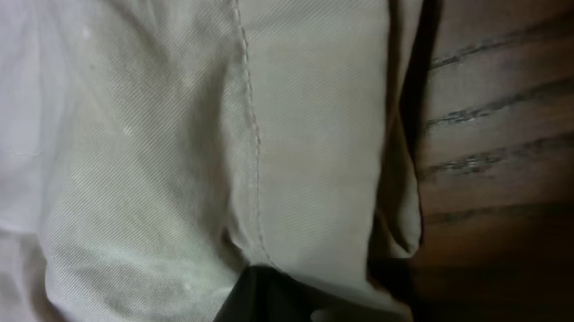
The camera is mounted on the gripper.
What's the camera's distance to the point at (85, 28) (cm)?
10.1 centimeters.
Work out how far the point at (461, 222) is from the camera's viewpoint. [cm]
7.2 centimeters.
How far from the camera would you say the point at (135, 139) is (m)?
0.098 meters.
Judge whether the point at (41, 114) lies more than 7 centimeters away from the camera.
Yes.
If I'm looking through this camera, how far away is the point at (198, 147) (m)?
0.095 meters.
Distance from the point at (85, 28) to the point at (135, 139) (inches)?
1.5 inches.
